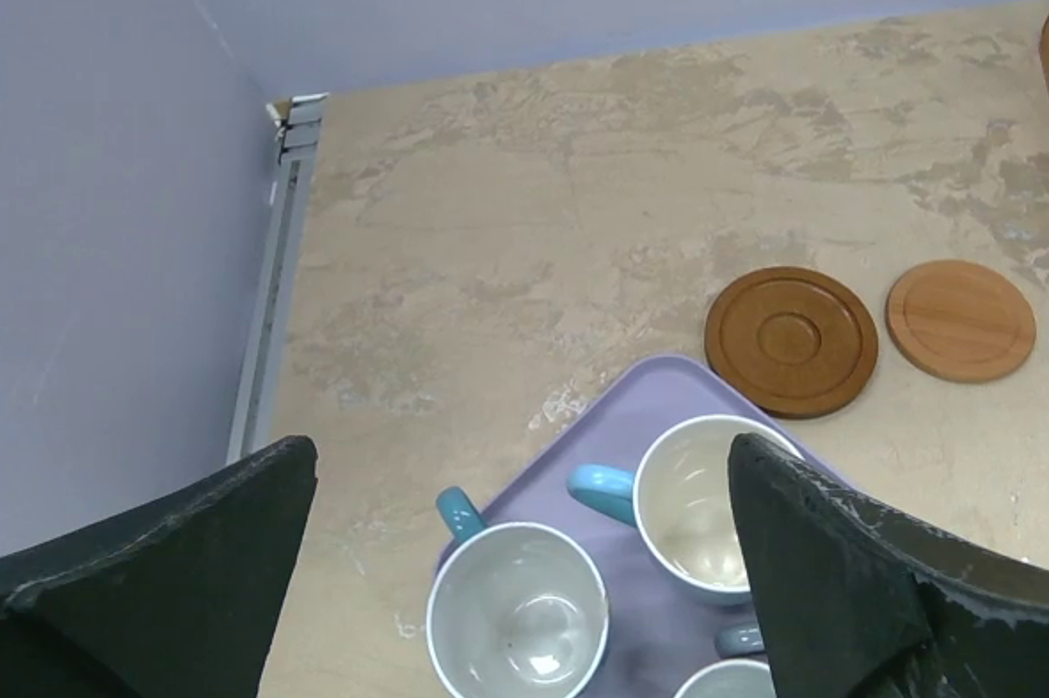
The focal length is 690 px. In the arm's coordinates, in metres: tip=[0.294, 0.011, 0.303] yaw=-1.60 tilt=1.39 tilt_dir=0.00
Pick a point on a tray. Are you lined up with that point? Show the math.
Tray: pixel (662, 631)
Spot straight below the gripper: (597, 612)
Offset right in the image ≈ 0.028 m
Offset up in the image ≈ 0.006 m (measured parallel to the ground, though from here the point appears below the landing spot)
Image right, in the arm's axes = (cos(yaw), sin(yaw)) = (cos(-1.60), sin(-1.60)) = (-0.029, -1.000)
Image up, in the arm's axes = (-sin(yaw), cos(yaw)) = (1.000, -0.029)
Move = offset right × image right + offset up × image up = 0.028 × (-0.029, -1.000) + 0.006 × (1.000, -0.029) = (0.005, -0.028) m
Goal = tip + move = (0.294, 0.011) + (0.005, -0.028) = (0.299, -0.017) m
Distance to move = √(0.005² + (-0.028)²) = 0.028 m
Lined up (within 0.02 m)? 0.028 ≥ 0.02, so no
